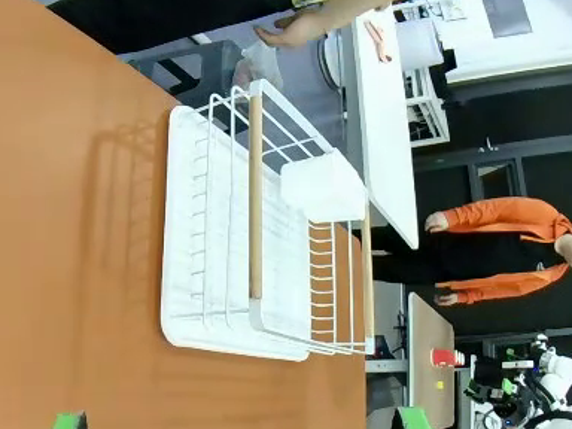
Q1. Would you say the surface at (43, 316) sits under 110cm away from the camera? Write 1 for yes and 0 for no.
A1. 1

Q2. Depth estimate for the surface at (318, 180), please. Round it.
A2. 89cm.

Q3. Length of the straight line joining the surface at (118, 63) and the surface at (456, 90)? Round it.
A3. 467cm.

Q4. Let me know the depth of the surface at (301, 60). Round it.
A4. 320cm.

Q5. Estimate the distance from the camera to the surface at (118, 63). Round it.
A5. 60cm.

